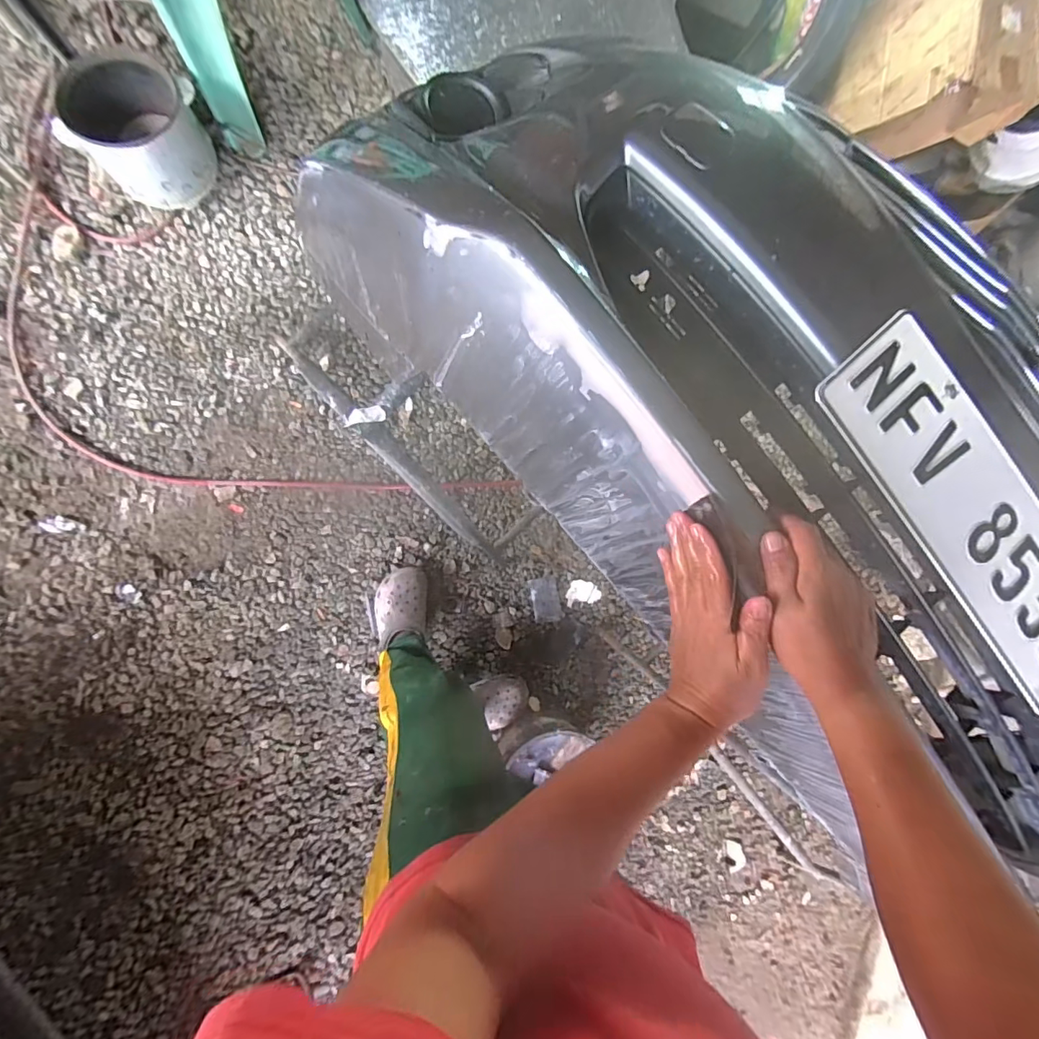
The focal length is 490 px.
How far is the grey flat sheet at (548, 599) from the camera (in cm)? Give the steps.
Endpoints: (540, 577), (551, 623)
Physical span ≈ 12.5 cm
Apparent span = √((551 - 540)² + (623 - 577)²) = 47 px
Depth = focal length · physical span / apparent span = 490 · 12.5 / 47 = 130.3 cm
